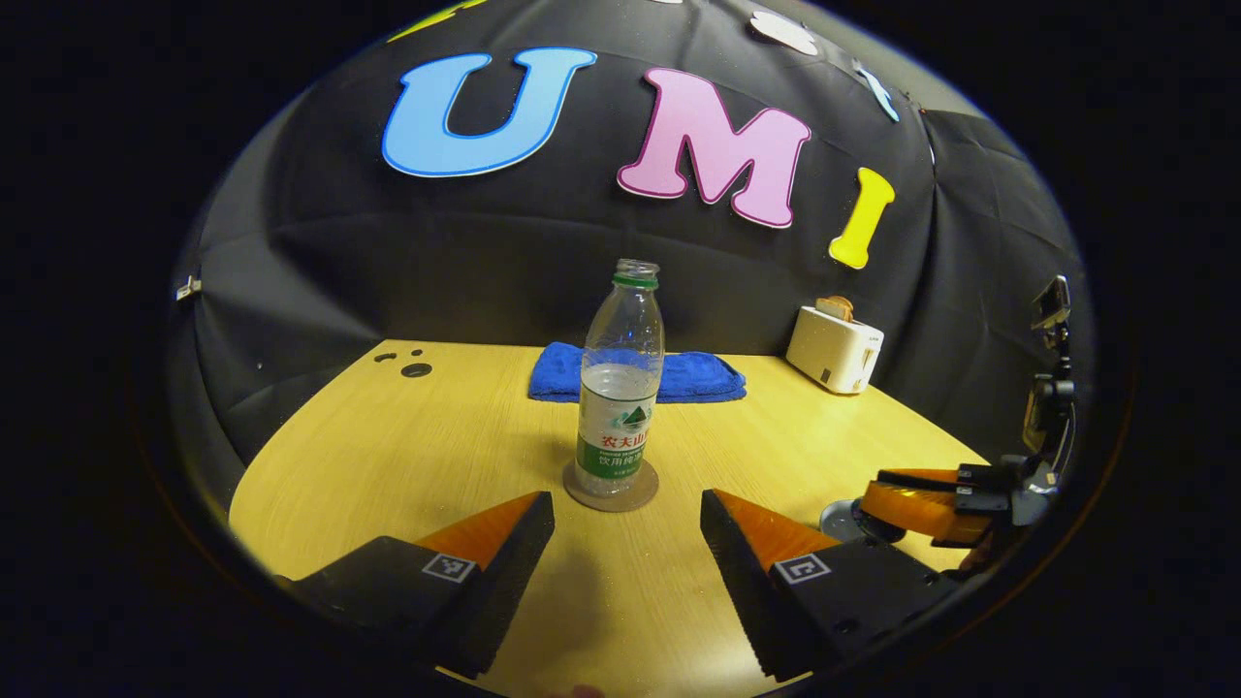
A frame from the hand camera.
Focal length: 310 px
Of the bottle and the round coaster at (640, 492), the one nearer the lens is the bottle.
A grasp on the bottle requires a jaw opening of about 2.3 inches.
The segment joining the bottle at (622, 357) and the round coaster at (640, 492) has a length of 6.7 inches.
